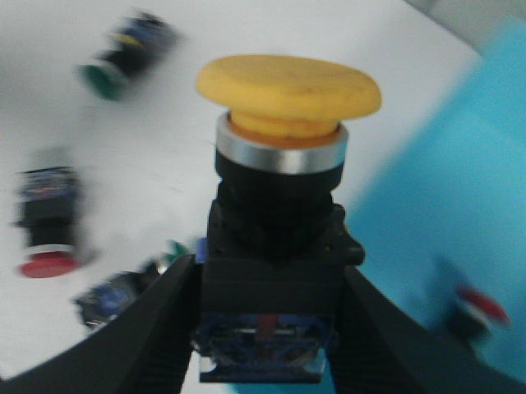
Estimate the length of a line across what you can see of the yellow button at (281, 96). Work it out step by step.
Physical size ≈ 4.0 cm
Edge pixels: (198, 90), (379, 103)
Size in the image = √((379 − 198)² + (103 − 90)²) = 181 px
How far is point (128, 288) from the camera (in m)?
0.274
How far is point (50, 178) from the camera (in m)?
0.302
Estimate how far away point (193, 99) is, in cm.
36.5
